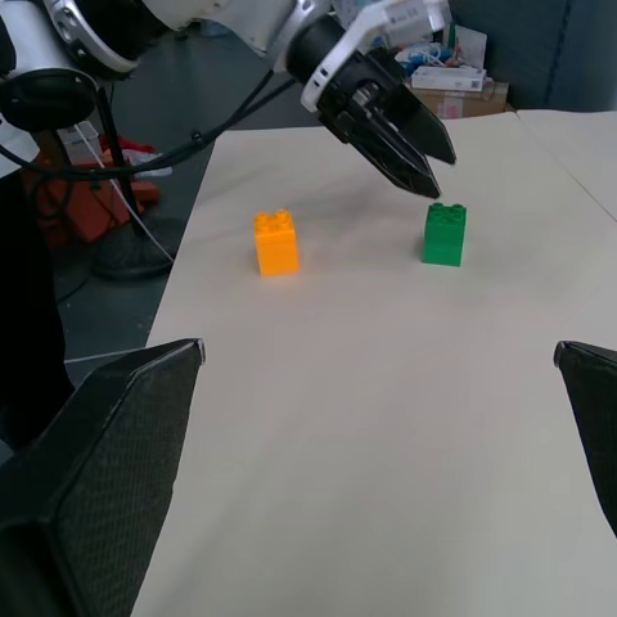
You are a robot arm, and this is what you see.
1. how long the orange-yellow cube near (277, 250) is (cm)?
4.5
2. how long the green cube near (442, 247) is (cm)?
4.3
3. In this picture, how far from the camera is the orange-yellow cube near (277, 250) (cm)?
37.8
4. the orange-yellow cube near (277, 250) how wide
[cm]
2.9
